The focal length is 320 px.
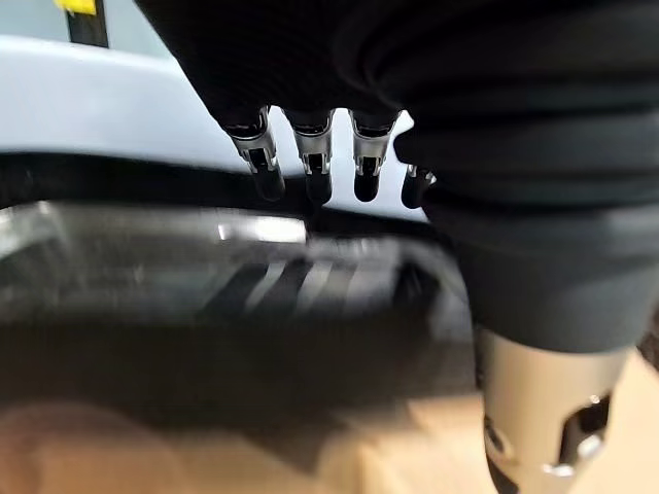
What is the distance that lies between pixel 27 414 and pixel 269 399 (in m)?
0.071

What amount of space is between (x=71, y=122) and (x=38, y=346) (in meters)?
0.118

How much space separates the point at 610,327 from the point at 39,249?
0.201 m

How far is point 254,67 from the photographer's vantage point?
0.074m

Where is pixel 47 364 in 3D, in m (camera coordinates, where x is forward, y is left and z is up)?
(0.108, 0.097, -0.033)

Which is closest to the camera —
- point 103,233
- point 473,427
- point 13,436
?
point 13,436

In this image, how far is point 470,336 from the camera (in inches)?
6.06

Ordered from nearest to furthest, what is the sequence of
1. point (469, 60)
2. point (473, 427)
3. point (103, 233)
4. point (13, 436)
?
point (469, 60), point (13, 436), point (473, 427), point (103, 233)

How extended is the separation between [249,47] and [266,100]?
1.6cm

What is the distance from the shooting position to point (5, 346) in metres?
0.109

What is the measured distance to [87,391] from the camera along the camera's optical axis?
0.104 metres

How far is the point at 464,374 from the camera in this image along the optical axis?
138mm

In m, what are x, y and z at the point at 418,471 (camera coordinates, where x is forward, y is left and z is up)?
(0.104, -0.026, -0.067)

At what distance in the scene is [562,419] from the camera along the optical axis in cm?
6.1

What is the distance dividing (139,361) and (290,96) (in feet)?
0.336

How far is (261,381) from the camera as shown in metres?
0.119

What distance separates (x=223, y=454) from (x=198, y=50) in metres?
0.109

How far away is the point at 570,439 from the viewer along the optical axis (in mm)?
62

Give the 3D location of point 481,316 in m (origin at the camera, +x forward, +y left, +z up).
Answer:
(0.064, -0.029, -0.010)

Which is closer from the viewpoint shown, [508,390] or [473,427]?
[508,390]

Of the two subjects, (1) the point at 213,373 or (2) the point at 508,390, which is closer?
(2) the point at 508,390

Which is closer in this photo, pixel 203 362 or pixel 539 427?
pixel 539 427

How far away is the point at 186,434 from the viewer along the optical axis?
100mm
